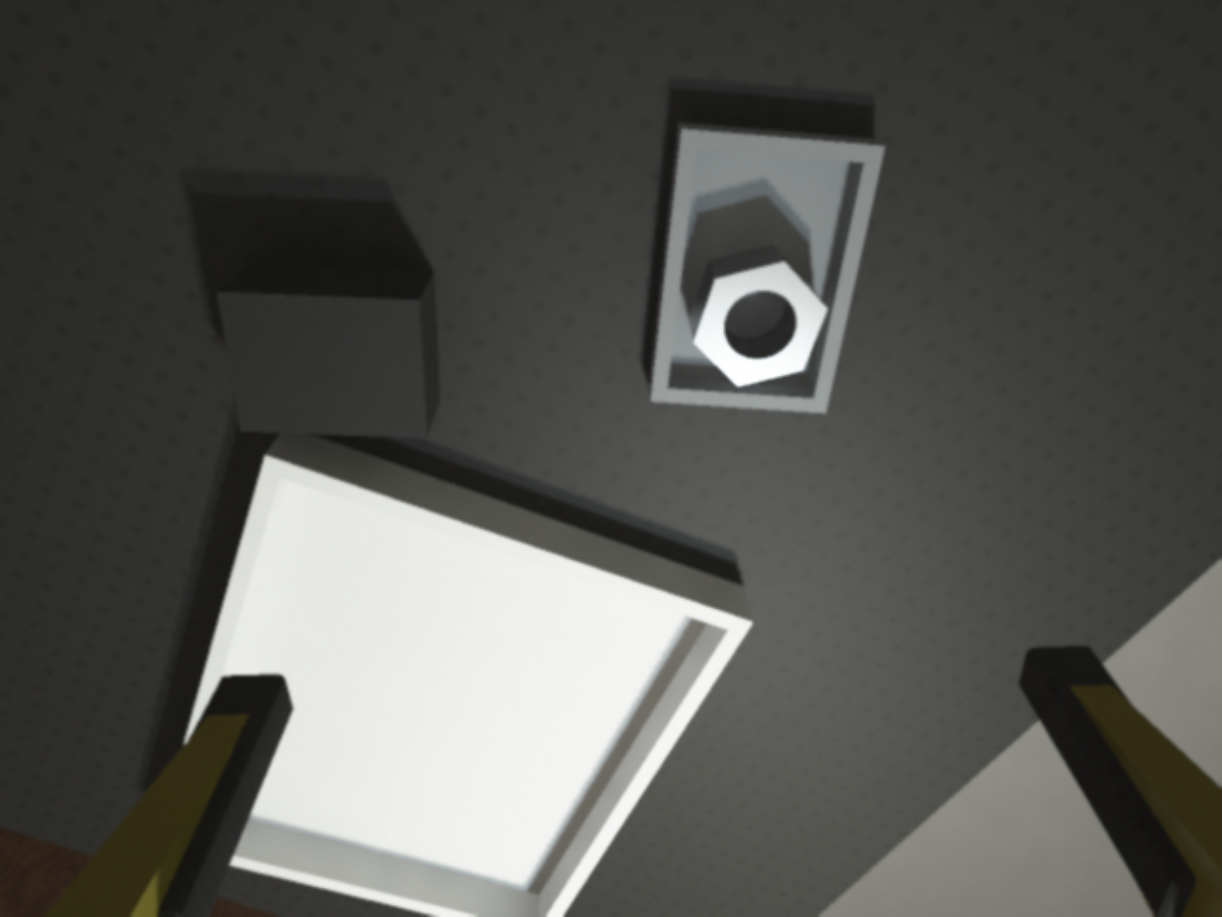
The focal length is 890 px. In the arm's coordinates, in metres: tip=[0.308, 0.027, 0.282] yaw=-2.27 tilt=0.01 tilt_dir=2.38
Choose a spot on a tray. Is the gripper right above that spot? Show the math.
Tray: pixel (747, 213)
Spot straight below the gripper: (622, 272)
Error right in the picture ≈ 0.042 m
Error up in the picture ≈ 0.020 m
Picture right, in the arm's axes = (cos(yaw), sin(yaw)) = (cos(-2.27), sin(-2.27)) = (-0.644, -0.765)
Picture up, in the arm's axes = (-sin(yaw), cos(yaw)) = (0.765, -0.644)
Move = error right * picture right + error up * picture up = 0.042 * (-0.644, -0.765) + 0.020 * (0.765, -0.644) = (-0.012, -0.045) m
New position = tip + move = (0.308, 0.027) + (-0.012, -0.045) = (0.296, -0.018) m
Length of the move = sqrt((-0.012)^2 + (-0.045)^2) = 0.047 m
Lined up (within 0.02 m)? 0.047 >= 0.02, so no
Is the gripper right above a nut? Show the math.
Nut: pixel (772, 344)
Spot straight below the gripper: (622, 272)
Error right in the picture ≈ 0.051 m
Error up in the picture ≈ -0.022 m
Picture right, in the arm's axes = (cos(yaw), sin(yaw)) = (cos(-2.27), sin(-2.27)) = (-0.644, -0.765)
Picture up, in the arm's axes = (-sin(yaw), cos(yaw)) = (0.765, -0.644)
Move = error right * picture right + error up * picture up = 0.051 * (-0.644, -0.765) + (-0.022) * (0.765, -0.644) = (-0.050, -0.025) m
New position = tip + move = (0.308, 0.027) + (-0.050, -0.025) = (0.258, 0.002) m
Length of the move = sqrt((-0.050)^2 + (-0.025)^2) = 0.056 m
Lined up (within 0.02 m)? 0.056 >= 0.02, so no
